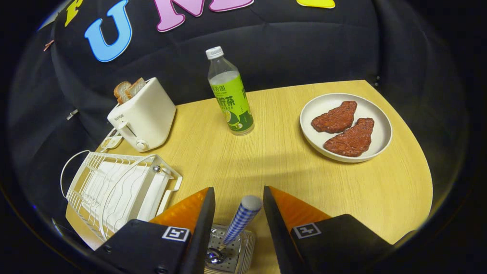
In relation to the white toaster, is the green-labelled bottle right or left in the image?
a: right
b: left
a: right
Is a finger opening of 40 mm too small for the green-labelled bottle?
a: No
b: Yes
b: Yes
